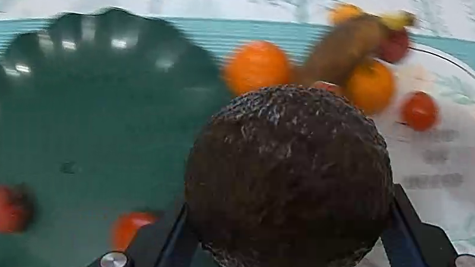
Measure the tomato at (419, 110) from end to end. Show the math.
Real size ≈ 3.0 cm
Edge pixels: (419, 91), (419, 131)
Apparent size = 131 − 91 = 40 px
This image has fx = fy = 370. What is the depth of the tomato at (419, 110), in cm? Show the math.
Depth = focal length × real size / apparent size = 370 × 3.0 / 40 = 27.8 cm
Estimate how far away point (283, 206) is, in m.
0.084
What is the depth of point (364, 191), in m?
0.091
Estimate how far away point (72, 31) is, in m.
0.249
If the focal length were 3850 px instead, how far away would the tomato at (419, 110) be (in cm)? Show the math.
Depth = focal length × real size / apparent size = 3850 × 3.0 / 40 = 288.8 cm
